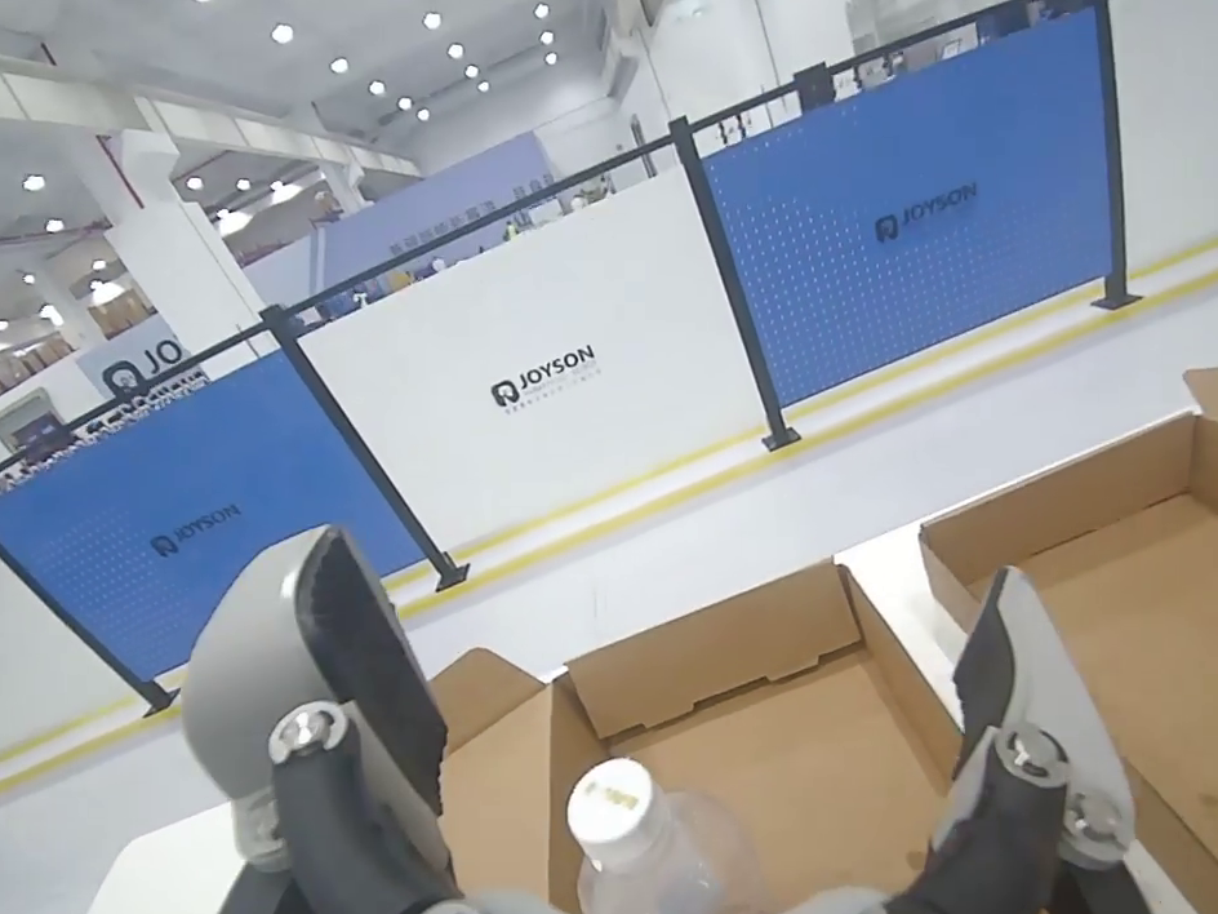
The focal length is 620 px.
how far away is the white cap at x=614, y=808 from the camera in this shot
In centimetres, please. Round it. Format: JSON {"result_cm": 19}
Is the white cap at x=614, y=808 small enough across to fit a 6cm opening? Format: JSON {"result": true}
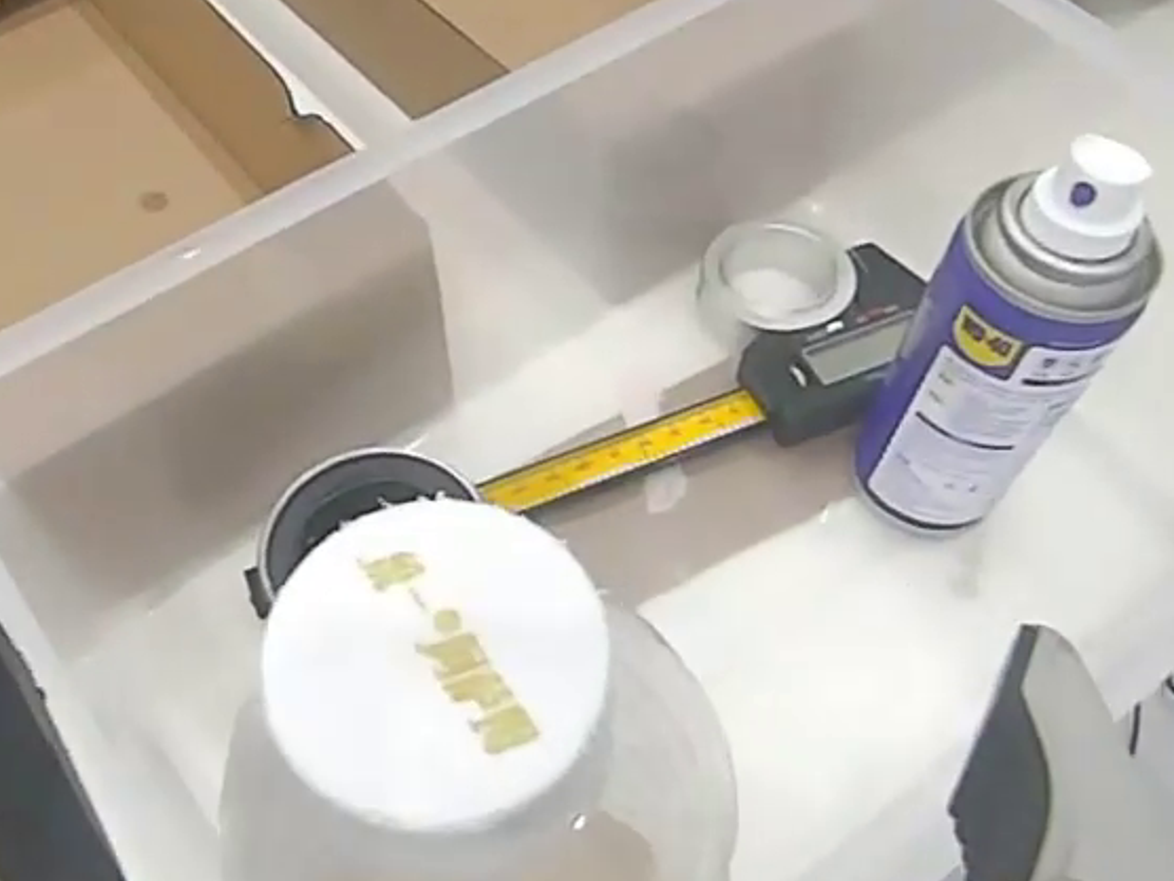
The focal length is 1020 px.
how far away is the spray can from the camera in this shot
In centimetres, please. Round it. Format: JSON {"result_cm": 21}
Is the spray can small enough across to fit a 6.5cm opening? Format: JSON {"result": true}
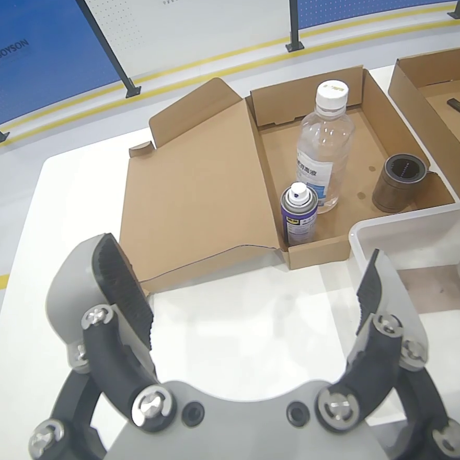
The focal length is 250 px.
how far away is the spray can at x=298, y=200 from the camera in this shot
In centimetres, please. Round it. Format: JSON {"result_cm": 28}
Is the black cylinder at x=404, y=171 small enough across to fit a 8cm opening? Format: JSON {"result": true}
